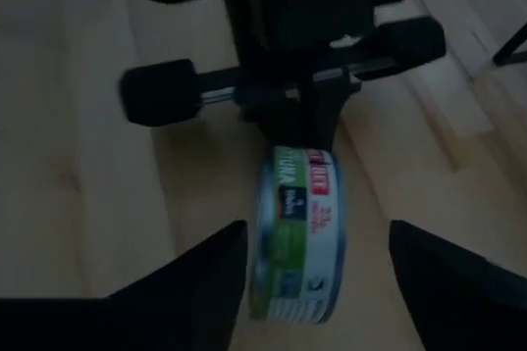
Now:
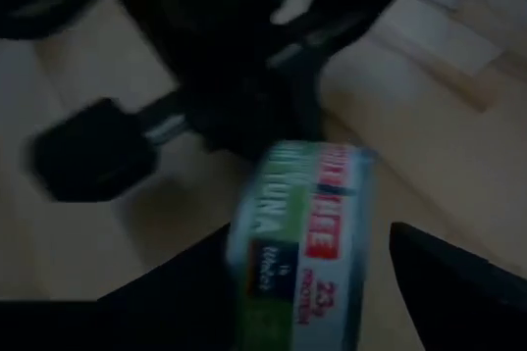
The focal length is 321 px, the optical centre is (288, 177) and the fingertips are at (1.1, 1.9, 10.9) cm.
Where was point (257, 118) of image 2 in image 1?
[286, 112]
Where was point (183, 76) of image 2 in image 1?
[244, 63]
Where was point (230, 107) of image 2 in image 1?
[270, 97]
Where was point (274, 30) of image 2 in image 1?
[328, 53]
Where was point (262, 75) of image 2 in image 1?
[302, 84]
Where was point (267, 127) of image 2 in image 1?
[291, 121]
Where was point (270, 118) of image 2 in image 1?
[296, 115]
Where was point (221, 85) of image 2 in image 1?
[269, 79]
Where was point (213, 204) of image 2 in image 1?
[227, 157]
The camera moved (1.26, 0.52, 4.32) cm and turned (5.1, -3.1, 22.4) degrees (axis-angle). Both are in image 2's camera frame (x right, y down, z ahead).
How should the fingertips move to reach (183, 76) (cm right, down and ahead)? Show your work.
Match in image 1: (244, 63)
Lens distortion: small
With the camera's turn undone = (244, 63) rotated by (-5.1, 3.1, -22.4) degrees = (229, 115)
Parallax in x = 229 - 183 = 46 px
Pixels from centre = 229 - 288 = -59 px
Depth = (focal length * move right - pixels from centre * move ahead) / parallax = (321 * 1.26 - (-59) * 4.32) / 46 = (404.46 - (-254.88)) / 46 = 659.34 / 46 = 14.3 cm
Right of the camera = (x - centre x) * depth / focal length = (183 - 288) * 14.3 / 321 = -4.7 cm
Down from the camera = (y - centre y) * depth / focal length = (76 - 177) * 14.3 / 321 = -4.5 cm
From the fingertips = (right, down, depth) - fingertips = (-4.7, -4.5, 14.3) - (1.1, 1.9, 10.9) = (-5.8, -6.4, 3.4) cm
Would closing now pinch that exact spot? no
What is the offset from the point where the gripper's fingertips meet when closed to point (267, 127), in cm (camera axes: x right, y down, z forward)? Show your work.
Match in image 1: (291, 121)
Lens distortion: small
With the camera's turn undone = (291, 121) rotated by (-5.1, 3.1, -22.4) degrees = (292, 149)
Parallax in x = 292 - 267 = 25 px
Pixels from centre = 292 - 288 = 4 px
Depth = (focal length * move right - pixels from centre * move ahead) / parallax = (321 * 1.26 - 4 * 4.32) / 25 = (404.46 - 17.28) / 25 = 387.18 / 25 = 15.5 cm
Right of the camera = (x - centre x) * depth / focal length = (267 - 288) * 15.5 / 321 = -1.0 cm
Down from the camera = (y - centre y) * depth / focal length = (127 - 177) * 15.5 / 321 = -2.4 cm
From the fingertips = (right, down, depth) - fingertips = (-1.0, -2.4, 15.5) - (1.1, 1.9, 10.9) = (-2.1, -4.3, 4.6) cm
Would closing now pinch that exact spot? no
